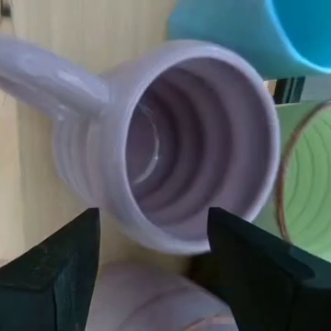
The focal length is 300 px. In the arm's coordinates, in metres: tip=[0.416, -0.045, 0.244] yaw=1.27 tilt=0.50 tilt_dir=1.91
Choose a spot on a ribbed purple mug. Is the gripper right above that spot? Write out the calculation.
Ribbed purple mug: at (196, 147)
Where the gripper would land: (148, 212)
Gap right in the picture ≈ 0.048 m
Gap up in the picture ≈ 0.025 m
Picture right, in the arm's axes = (cos(yaw), sin(yaw)) = (cos(1.27), sin(1.27)) = (0.296, 0.955)
Picture up, in the arm's axes = (-sin(yaw), cos(yaw)) = (-0.955, 0.296)
Move = gap right · picture right + gap up · picture up = 0.048 · (0.296, 0.955) + 0.025 · (-0.955, 0.296) = (-0.010, 0.053) m
New position = tip + move = (0.416, -0.045) + (-0.010, 0.053) = (0.406, 0.008) m
Length of the move = √((-0.010)² + 0.053²) = 0.054 m
Lined up (within 0.02 m)? 0.054 ≥ 0.02, so no
